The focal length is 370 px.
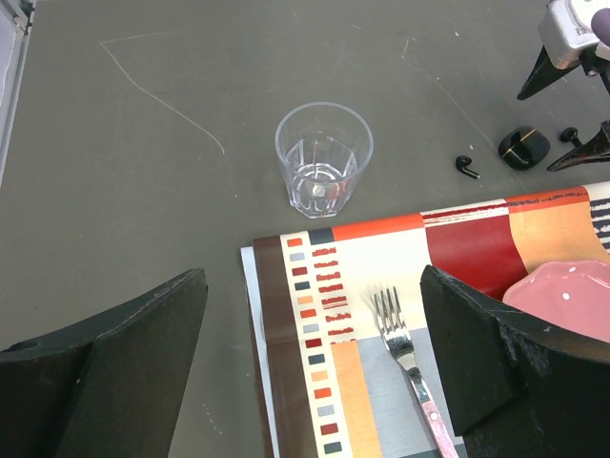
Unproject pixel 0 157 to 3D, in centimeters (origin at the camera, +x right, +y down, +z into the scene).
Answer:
(-33.8, -7.8, 40.2)

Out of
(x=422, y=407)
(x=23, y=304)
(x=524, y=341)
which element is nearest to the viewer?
(x=524, y=341)

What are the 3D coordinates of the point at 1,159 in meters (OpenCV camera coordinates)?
(-0.336, -0.076, 0.401)

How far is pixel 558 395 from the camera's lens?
6.5cm

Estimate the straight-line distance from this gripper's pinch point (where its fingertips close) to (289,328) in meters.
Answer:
0.201

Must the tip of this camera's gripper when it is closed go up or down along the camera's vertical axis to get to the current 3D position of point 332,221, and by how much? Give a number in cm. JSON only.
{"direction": "up", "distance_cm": 2.7}

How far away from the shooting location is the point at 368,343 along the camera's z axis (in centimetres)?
33.5

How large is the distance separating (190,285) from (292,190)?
8.84 inches

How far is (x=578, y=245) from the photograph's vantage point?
0.380 m

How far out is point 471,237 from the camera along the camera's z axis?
1.226 feet

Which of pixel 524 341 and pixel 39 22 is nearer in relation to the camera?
pixel 524 341

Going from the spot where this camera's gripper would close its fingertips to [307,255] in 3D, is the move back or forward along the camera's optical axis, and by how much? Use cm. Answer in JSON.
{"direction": "forward", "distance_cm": 20.9}

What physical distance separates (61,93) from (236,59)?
0.700 feet

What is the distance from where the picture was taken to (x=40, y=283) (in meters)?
0.348

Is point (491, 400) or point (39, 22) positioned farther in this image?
point (39, 22)

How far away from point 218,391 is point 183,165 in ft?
0.768

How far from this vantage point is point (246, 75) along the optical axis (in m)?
0.460

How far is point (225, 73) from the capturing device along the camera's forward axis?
0.460 meters

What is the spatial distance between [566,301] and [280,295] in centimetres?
27.0

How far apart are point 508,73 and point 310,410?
1.536ft

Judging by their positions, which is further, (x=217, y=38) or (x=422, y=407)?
(x=217, y=38)

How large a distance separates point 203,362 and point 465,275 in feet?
0.851

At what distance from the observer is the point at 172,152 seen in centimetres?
41.2

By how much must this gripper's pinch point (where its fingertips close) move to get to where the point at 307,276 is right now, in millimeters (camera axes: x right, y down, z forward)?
(-3, 25, 207)

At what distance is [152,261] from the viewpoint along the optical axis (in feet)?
1.182

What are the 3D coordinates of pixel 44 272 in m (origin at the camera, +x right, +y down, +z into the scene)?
(-0.255, 0.041, 0.353)

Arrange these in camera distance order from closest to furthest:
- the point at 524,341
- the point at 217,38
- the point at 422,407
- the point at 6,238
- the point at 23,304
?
the point at 524,341 < the point at 422,407 < the point at 23,304 < the point at 6,238 < the point at 217,38
